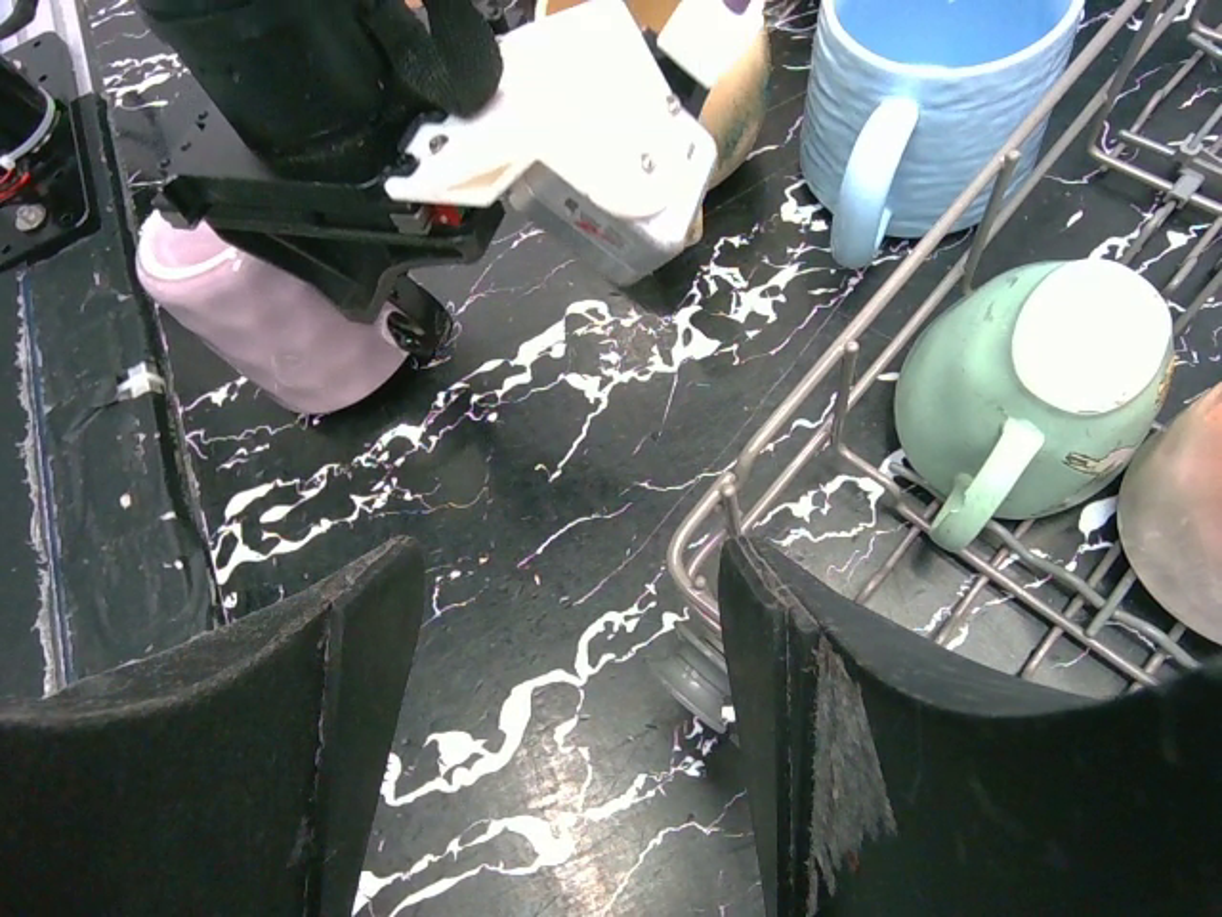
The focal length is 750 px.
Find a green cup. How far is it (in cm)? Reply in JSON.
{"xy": [1033, 386], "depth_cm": 22.2}
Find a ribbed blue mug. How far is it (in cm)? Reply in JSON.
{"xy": [923, 85], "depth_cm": 26.3}
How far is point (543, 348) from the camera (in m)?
0.349
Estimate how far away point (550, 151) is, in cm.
17.1
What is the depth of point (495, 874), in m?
0.270
